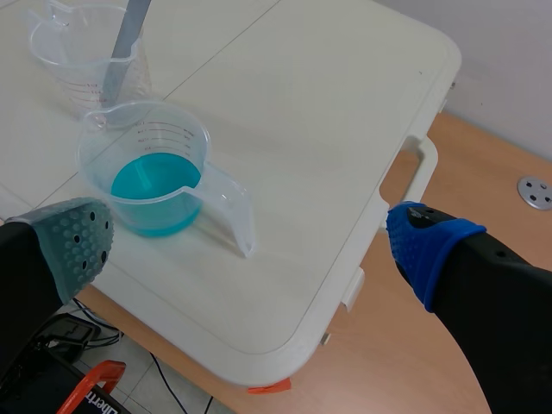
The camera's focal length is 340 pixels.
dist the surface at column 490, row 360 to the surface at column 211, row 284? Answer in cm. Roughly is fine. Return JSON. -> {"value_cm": 25}
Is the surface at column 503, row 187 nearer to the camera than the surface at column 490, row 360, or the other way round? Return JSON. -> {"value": "surface at column 490, row 360"}
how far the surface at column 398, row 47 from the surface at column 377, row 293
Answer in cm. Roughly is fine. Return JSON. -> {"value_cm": 38}
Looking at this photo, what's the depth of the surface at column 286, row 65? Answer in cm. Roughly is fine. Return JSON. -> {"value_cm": 44}
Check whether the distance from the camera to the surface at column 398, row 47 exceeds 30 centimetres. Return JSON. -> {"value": true}
